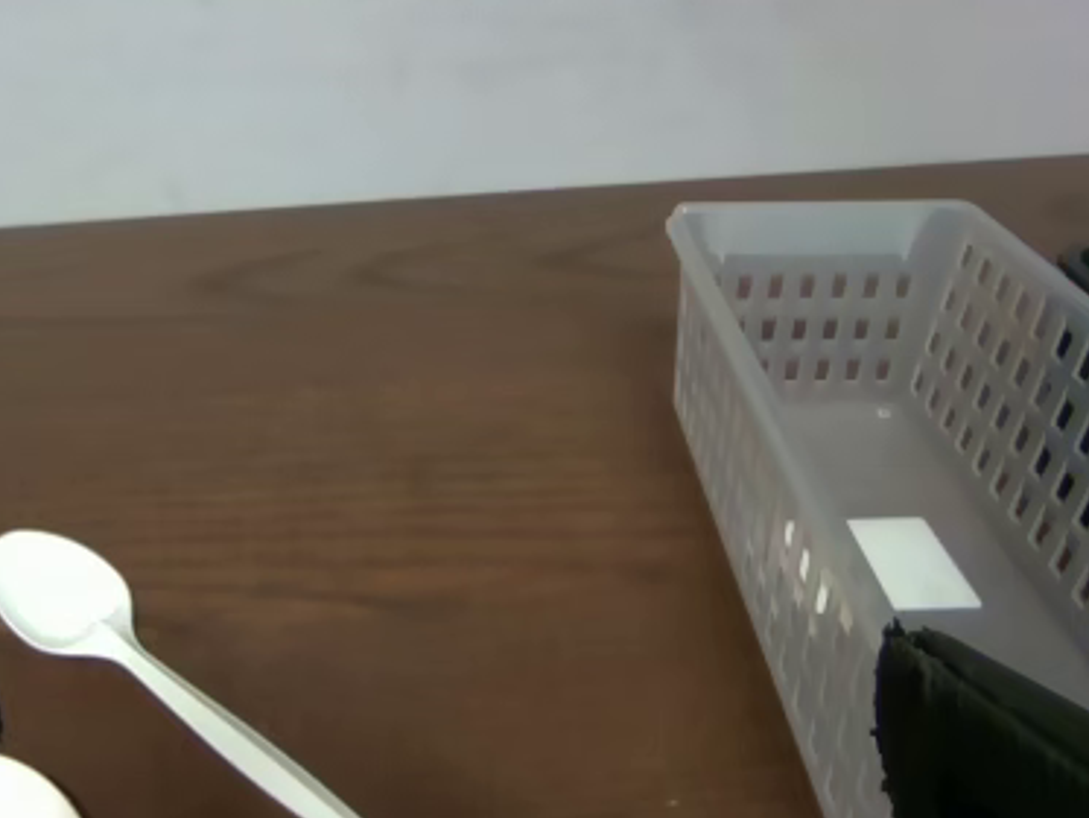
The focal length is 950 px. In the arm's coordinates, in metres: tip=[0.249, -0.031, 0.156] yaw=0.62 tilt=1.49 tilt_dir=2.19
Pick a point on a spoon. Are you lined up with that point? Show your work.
Spoon: at (167, 679)
Where the gripper would land, going straight down: below the picture
Offset right in the picture: about -0.077 m
Offset up in the picture: about 0.133 m
Picture right, in the arm's axes = (cos(yaw), sin(yaw)) = (cos(0.62), sin(0.62)) = (0.814, 0.581)
Picture up, in the arm's axes = (-sin(yaw), cos(yaw)) = (-0.581, 0.814)
Move = offset right * picture right + offset up * picture up = -0.077 * (0.814, 0.581) + 0.133 * (-0.581, 0.814) = (-0.140, 0.064) m
New position = tip + move = (0.249, -0.031) + (-0.140, 0.064) = (0.109, 0.033) m
Length of the move = sqrt((-0.140)^2 + 0.064^2) = 0.154 m
Lined up (within 0.02 m)? 0.154 >= 0.02, so no
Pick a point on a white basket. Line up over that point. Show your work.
White basket: at (999, 477)
Where the gripper would land, going straight down: below the picture
Offset right in the picture: about 0.214 m
Offset up in the picture: about 0.208 m
Picture right, in the arm's axes = (cos(yaw), sin(yaw)) = (cos(0.62), sin(0.62)) = (0.814, 0.581)
Picture up, in the arm's axes = (-sin(yaw), cos(yaw)) = (-0.581, 0.814)
Move = offset right * picture right + offset up * picture up = 0.214 * (0.814, 0.581) + 0.208 * (-0.581, 0.814) = (0.053, 0.294) m
New position = tip + move = (0.249, -0.031) + (0.053, 0.294) = (0.302, 0.263) m
Length of the move = sqrt(0.053^2 + 0.294^2) = 0.299 m
Lined up already (within 0.02 m)? 0.299 >= 0.02, so no
